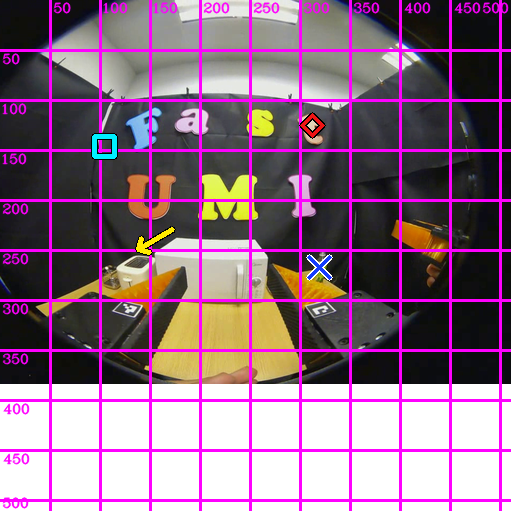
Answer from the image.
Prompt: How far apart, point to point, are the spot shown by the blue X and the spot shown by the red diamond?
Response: 1034mm

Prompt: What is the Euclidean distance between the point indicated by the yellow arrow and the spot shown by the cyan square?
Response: 777mm

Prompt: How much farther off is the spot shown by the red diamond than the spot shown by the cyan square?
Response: 383mm

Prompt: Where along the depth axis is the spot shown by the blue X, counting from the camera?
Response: 635mm

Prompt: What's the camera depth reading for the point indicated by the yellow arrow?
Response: 748mm

